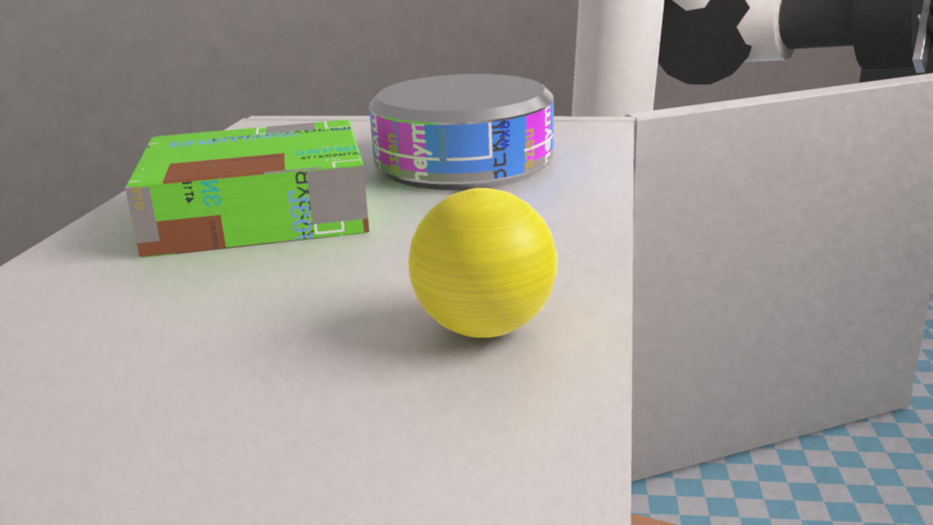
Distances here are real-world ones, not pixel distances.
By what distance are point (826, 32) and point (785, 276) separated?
0.218 meters

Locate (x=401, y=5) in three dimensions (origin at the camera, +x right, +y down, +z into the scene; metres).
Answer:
(-0.195, -0.778, 2.617)

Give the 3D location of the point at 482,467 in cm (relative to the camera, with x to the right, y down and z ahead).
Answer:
(0.4, 4.6, 19.6)

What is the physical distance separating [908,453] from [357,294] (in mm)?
477

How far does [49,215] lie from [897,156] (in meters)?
2.460

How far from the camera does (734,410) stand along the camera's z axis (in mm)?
582

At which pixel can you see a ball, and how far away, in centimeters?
(482, 262), 22.8 centimeters

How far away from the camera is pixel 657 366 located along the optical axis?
545 millimetres

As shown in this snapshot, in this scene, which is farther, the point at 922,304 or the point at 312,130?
the point at 922,304

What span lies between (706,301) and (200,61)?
88.07 inches

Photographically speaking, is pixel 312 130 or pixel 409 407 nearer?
pixel 409 407

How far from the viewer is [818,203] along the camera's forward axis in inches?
21.26

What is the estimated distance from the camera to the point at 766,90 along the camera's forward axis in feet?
10.356

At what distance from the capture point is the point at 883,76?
4.296ft

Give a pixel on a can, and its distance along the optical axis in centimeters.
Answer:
[462, 130], 36.2 centimeters

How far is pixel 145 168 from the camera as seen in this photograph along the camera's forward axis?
0.328 metres

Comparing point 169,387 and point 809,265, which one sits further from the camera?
point 809,265

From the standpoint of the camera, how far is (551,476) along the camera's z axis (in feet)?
0.631

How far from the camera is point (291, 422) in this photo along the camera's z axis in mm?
216
